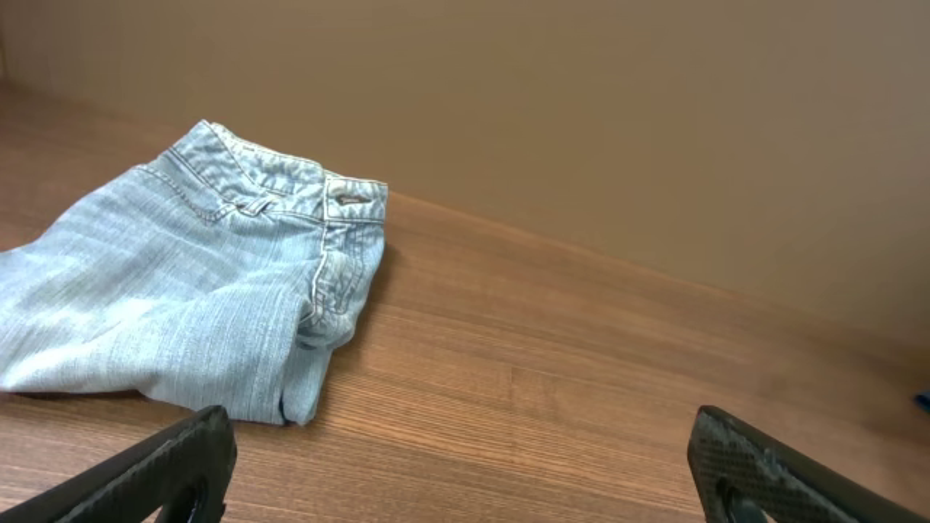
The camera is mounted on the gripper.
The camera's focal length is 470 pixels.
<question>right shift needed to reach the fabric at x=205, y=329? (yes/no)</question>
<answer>no</answer>
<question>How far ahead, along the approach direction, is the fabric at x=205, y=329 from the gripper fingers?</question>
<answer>5.5 in or so.</answer>
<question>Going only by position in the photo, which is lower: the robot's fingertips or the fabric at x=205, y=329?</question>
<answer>The robot's fingertips are lower in the photo.</answer>
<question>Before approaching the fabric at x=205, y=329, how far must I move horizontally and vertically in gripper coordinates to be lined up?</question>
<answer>Move 5.5 in left and 2.8 in down.</answer>
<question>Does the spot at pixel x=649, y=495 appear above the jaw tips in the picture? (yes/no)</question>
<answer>No.</answer>
